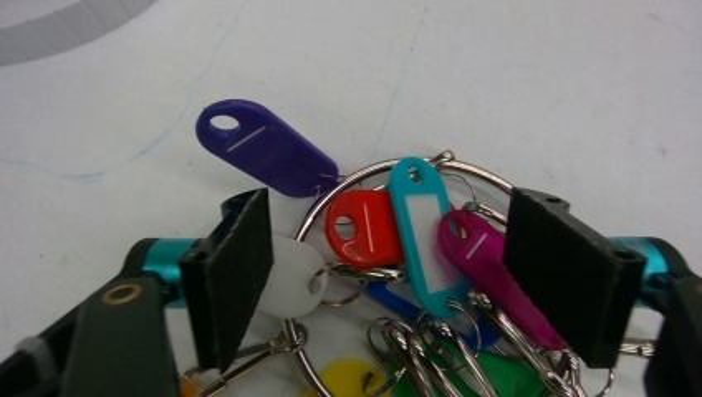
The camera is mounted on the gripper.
foreground pick, the magenta tag @ <487, 267> vs point <265, 42> ... magenta tag @ <487, 267>
deeper of the white tag @ <290, 275> and point <86, 85> ... point <86, 85>
depth to point <548, 366> (millimetres) ... 97
point <515, 239>/point <118, 217> farther from lens ... point <118, 217>
camera depth of point <322, 341> (millimetres) ... 107
